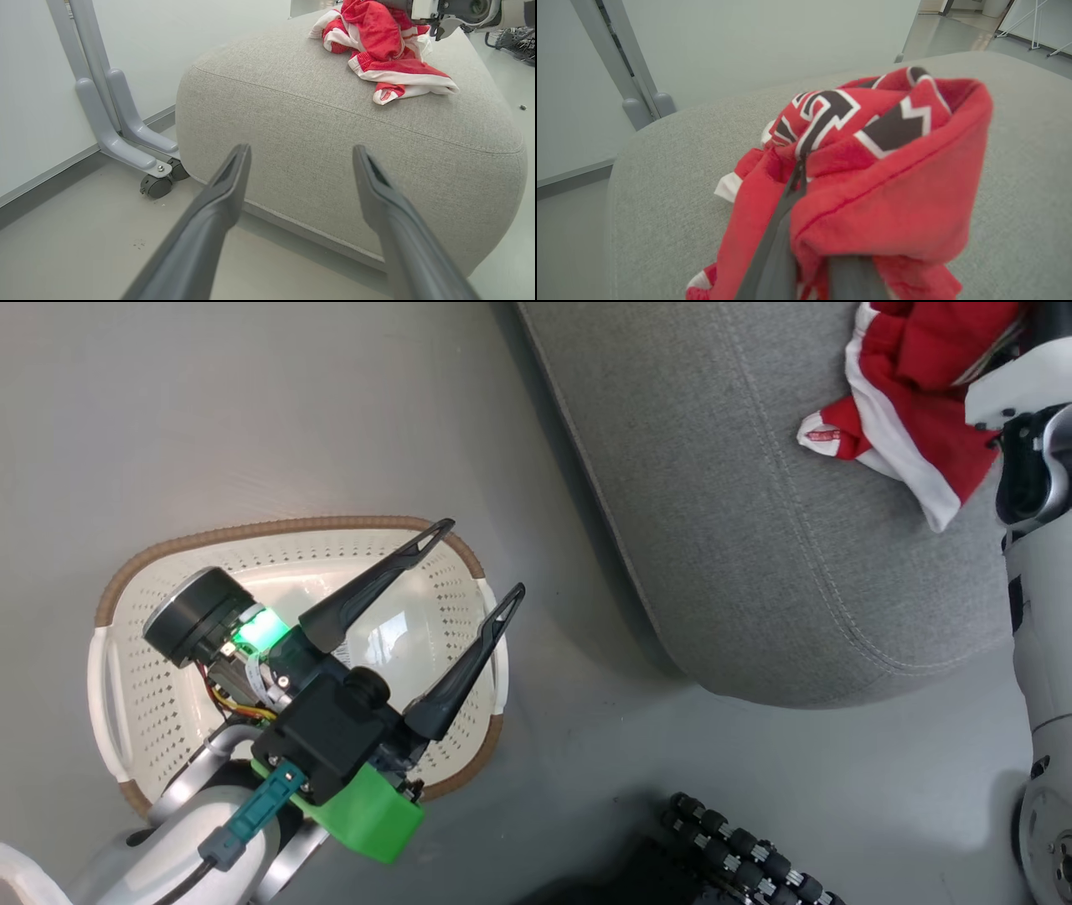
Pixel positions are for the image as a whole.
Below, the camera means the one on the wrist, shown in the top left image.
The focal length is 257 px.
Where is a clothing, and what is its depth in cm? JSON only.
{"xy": [387, 48], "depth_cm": 34.7}
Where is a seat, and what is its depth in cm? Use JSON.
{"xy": [334, 137], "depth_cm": 33.7}
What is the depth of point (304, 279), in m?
0.475
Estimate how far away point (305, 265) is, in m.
0.498
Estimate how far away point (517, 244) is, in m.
0.576
